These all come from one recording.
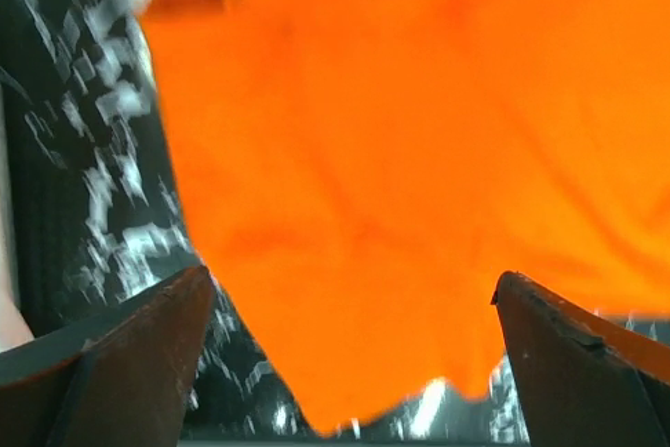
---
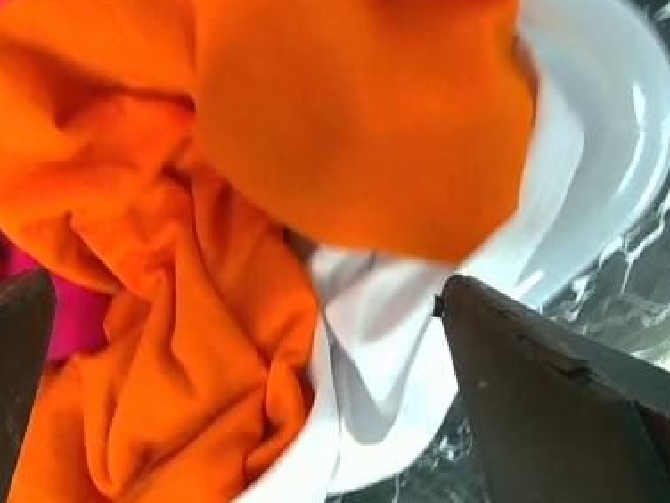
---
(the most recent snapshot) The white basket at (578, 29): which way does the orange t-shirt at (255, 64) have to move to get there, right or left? right
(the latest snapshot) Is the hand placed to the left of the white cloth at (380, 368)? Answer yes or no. Yes.
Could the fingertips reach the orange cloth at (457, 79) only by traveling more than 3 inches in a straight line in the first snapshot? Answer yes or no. Yes.
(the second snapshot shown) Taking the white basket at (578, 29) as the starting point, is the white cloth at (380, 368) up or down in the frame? down
